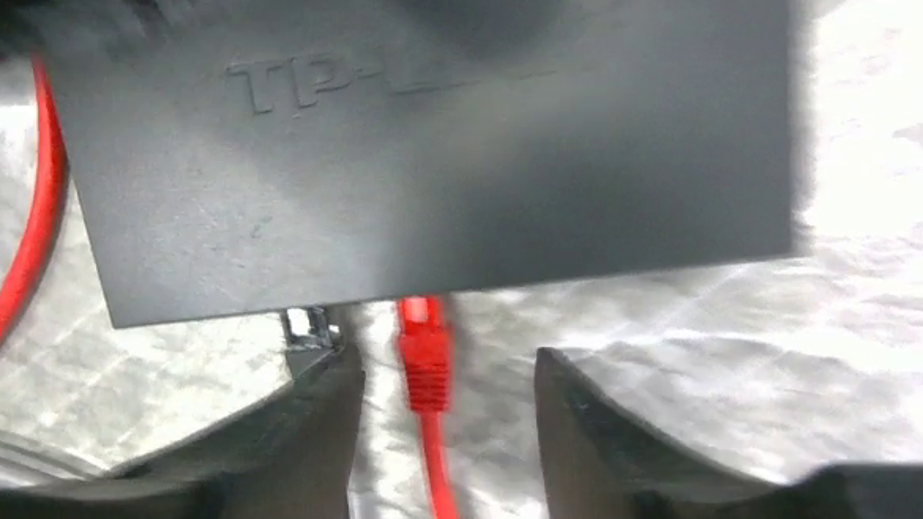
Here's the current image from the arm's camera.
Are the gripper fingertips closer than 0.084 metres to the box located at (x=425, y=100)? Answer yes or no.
Yes.
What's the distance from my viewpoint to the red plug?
The camera is 0.153 metres from the red plug.
